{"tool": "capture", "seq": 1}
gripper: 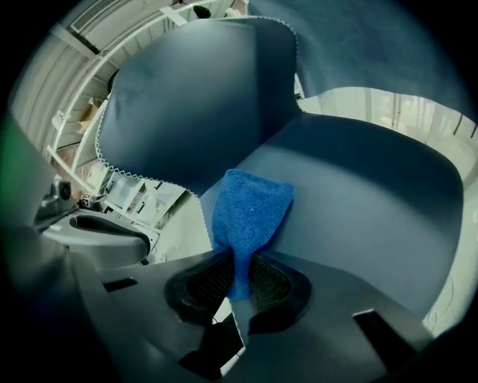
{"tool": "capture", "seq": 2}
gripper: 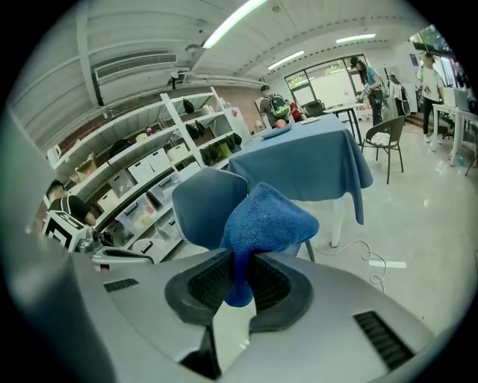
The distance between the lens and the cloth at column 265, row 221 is eleven centimetres.
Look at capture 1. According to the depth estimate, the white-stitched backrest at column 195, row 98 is seventeen centimetres from the camera.
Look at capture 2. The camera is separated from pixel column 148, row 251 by one hundred two centimetres.
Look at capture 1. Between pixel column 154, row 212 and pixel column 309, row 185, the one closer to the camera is pixel column 309, row 185.
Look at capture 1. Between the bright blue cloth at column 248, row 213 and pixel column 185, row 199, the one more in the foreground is the bright blue cloth at column 248, row 213.
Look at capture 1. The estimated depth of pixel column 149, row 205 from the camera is one hundred fifteen centimetres.
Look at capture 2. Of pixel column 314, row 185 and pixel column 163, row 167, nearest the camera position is pixel column 314, row 185.
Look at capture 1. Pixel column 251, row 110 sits twenty-one centimetres from the camera.
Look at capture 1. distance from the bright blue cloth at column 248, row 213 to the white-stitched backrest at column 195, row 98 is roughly twenty-three centimetres
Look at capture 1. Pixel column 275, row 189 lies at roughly thirteen centimetres from the camera.
